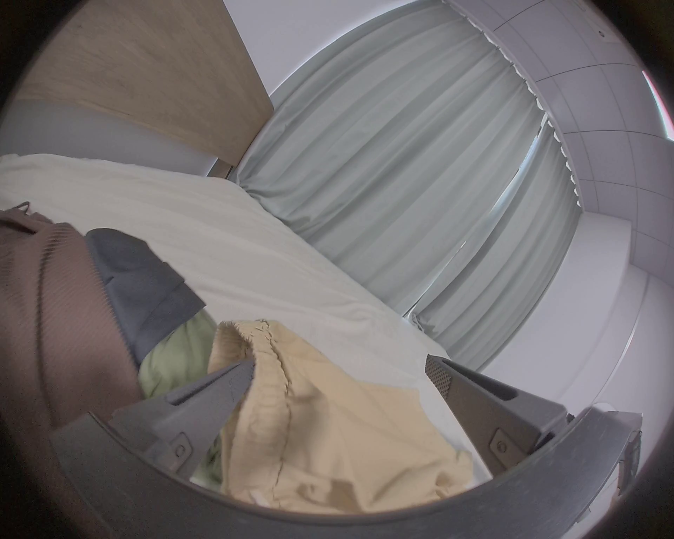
The spot at pixel (467, 165) sits 0.926 meters from the camera.
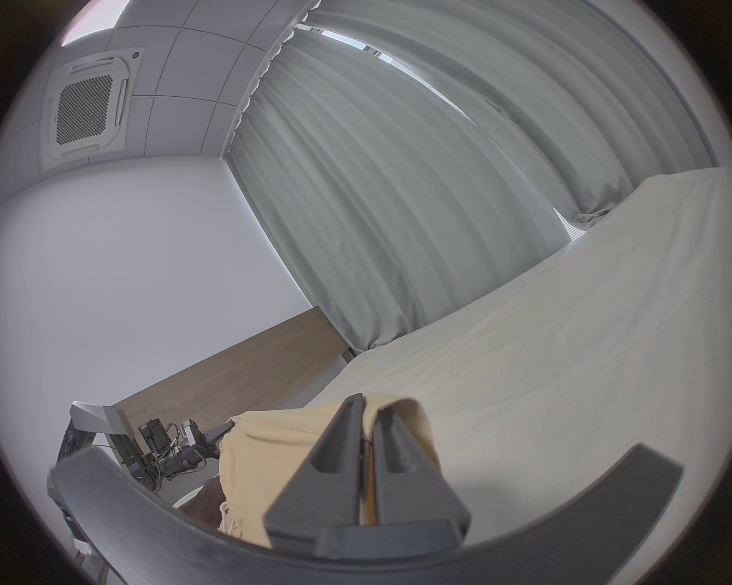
The spot at pixel (316, 237) sits 1.309 meters from the camera.
